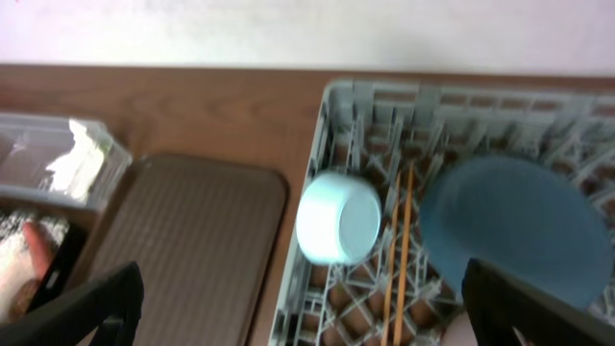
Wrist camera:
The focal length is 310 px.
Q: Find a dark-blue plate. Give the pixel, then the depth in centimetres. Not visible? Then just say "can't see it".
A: (515, 226), 33.5cm
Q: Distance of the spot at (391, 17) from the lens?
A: around 49.5cm
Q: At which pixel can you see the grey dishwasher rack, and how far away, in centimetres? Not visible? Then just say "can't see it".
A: (361, 104), 49.4cm
